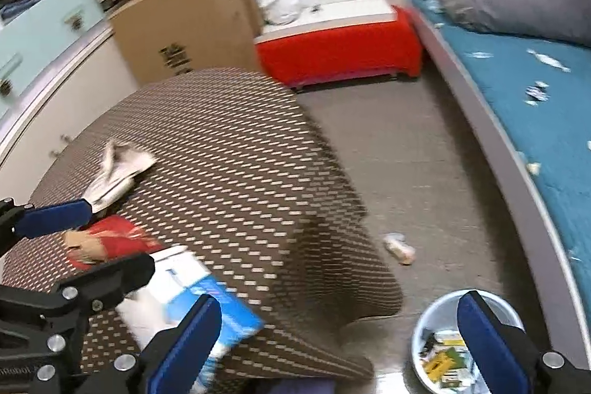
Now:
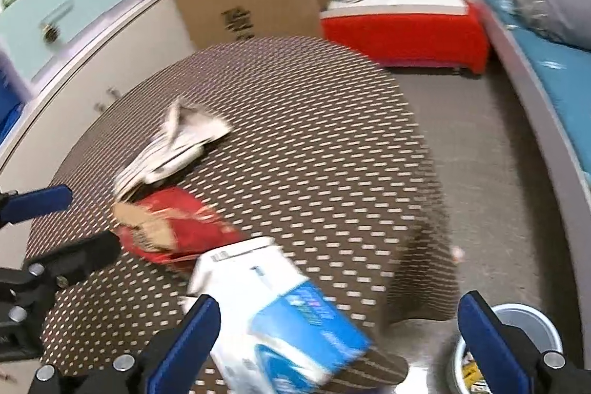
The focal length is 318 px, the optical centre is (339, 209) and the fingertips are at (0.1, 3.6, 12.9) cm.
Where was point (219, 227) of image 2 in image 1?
[145, 241]
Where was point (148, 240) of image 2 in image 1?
[86, 255]
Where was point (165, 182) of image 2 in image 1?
[106, 212]
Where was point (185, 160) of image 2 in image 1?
[119, 191]
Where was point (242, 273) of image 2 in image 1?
[160, 275]
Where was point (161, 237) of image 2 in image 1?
[95, 251]
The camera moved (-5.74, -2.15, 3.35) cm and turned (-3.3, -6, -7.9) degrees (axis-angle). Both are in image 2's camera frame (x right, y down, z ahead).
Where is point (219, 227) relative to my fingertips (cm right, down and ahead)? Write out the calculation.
Match in image 1: (145, 241)
Lens distortion: too large to triangulate
Depth ~ 23.3 cm
Right of the camera ~ -9.4 cm
Down from the camera ~ 1.4 cm
Offset = (right, down, depth) - fingertips = (-9.4, 1.4, 23.3) - (0.1, 3.6, 12.9) = (-9.5, -2.2, 10.4) cm
Is that point where the fingertips would close? no
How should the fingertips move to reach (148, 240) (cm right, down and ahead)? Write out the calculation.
Match in image 1: (86, 255)
Lens distortion: noticeable, but triangulation still works here
Corrected for the turn = (86, 255) rotated by (3.3, 6, 7.9) degrees = (135, 204)
Disparity in y = 204 - 240 = -36 px
Pixels from centre = 204 - 209 = -5 px
Depth = (focal length * move down - pixels from centre * move ahead) / disparity = (318 * (-2.15) - (-5) * 3.35) / (-36) = (-683.7 - (-16.75)) / (-36) = -666.95 / (-36) = 18.5 cm
Right of the camera ~ -12.9 cm
Down from the camera ~ 2.2 cm
Offset = (right, down, depth) - fingertips = (-12.9, 2.2, 18.5) - (0.1, 3.6, 12.9) = (-13.0, -1.4, 5.6) cm
Is that point where the fingertips would close? no
